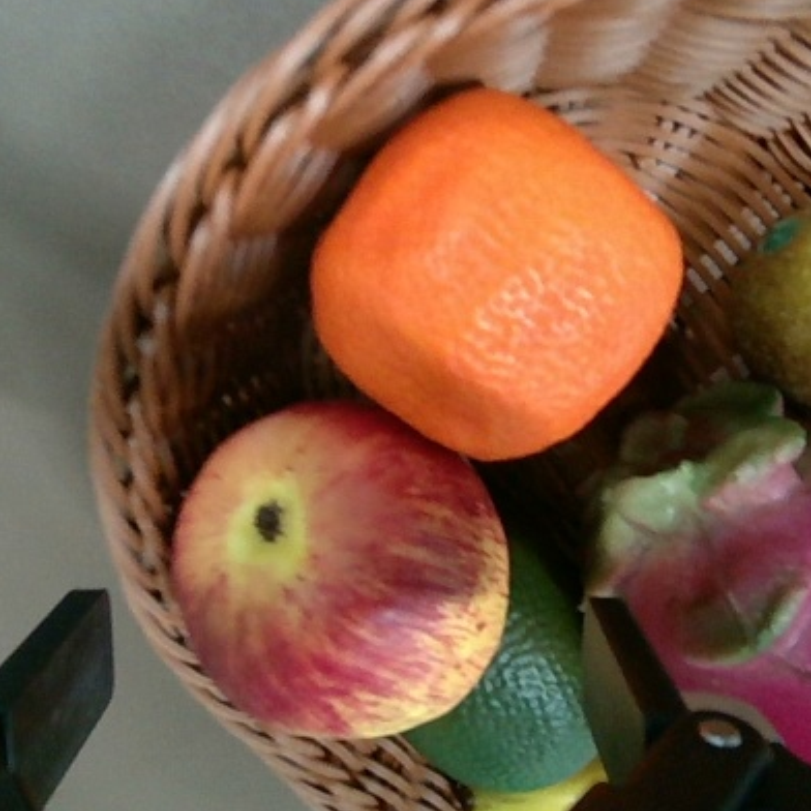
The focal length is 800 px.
Prompt: Measured side to side, is the orange fruit at (497,269) larger than 50 millimeters?
Response: yep

Prompt: Measured side to side, is the apple at (340,549) larger than 50 millimeters?
Response: yep

Prompt: what is distance of the orange fruit at (497,269) to the camera
Report lengths in millimeters.
Response: 144 millimeters

